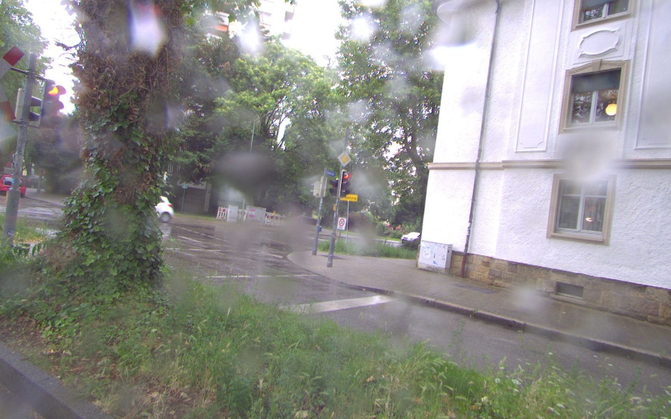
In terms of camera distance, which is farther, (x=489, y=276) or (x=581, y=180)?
(x=489, y=276)

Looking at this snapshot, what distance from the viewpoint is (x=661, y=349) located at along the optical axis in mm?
7014

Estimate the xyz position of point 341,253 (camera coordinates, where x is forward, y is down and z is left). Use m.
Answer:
(18.19, 1.97, -0.25)

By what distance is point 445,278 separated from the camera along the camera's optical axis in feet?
43.2

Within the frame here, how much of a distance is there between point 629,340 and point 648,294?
3.03 m

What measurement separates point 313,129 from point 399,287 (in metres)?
27.1

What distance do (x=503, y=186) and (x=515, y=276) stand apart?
2.77m

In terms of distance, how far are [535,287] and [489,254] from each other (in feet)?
6.05

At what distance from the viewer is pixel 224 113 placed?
105 ft

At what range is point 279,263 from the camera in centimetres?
1245

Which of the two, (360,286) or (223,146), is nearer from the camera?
(360,286)

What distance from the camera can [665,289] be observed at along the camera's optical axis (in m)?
9.37

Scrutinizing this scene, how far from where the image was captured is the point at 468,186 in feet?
45.2

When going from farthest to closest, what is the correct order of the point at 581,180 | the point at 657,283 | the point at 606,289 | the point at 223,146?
the point at 223,146
the point at 581,180
the point at 606,289
the point at 657,283

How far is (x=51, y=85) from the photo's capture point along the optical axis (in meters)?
6.94

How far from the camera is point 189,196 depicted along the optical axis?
1889 inches

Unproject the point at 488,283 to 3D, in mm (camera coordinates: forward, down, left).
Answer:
(12688, 2307, -4974)

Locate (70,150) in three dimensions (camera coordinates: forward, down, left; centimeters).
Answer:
(3862, -557, 2609)

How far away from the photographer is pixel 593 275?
1053 cm

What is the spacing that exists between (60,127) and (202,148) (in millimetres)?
28424

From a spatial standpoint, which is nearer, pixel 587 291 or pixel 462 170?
pixel 587 291

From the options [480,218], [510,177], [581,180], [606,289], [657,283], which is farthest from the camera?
[480,218]

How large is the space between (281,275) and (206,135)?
85.0ft
